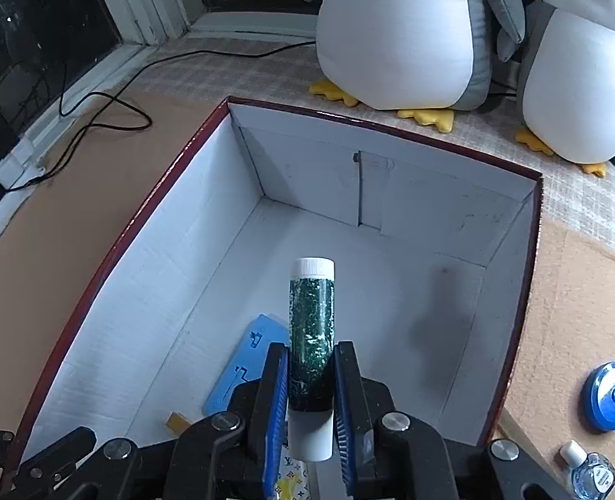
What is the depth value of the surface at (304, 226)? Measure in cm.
About 27.0 cm from the camera.
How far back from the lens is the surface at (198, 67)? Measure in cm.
43.0 cm.
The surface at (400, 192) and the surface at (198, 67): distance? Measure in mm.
The distance is about 373 mm.
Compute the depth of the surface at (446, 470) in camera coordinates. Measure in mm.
Around 55 mm.
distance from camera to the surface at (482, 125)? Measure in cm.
30.8 cm.
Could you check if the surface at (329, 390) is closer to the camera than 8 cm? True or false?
False.
